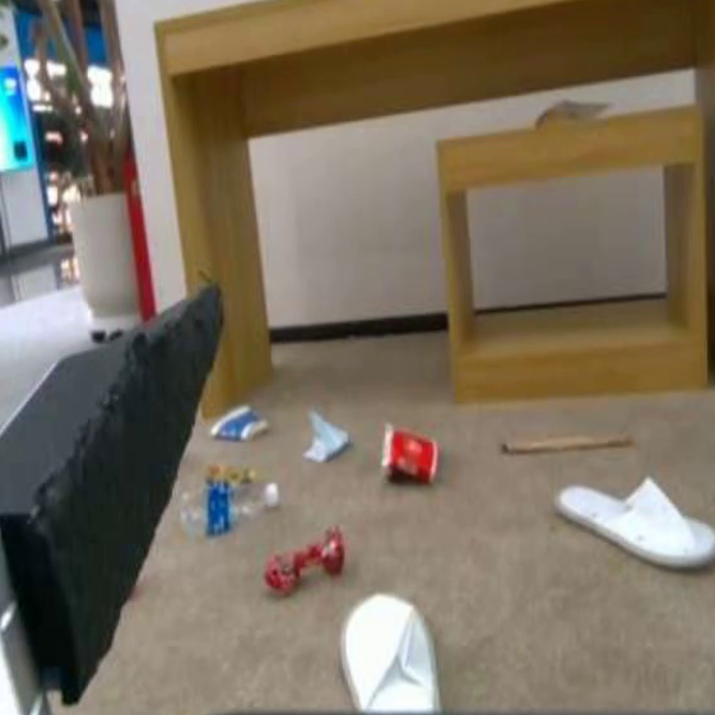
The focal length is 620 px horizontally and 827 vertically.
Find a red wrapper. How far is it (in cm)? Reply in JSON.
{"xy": [409, 458], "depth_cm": 115.5}
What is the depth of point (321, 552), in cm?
93.1
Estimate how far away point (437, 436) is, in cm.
135.2
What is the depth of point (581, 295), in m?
2.030
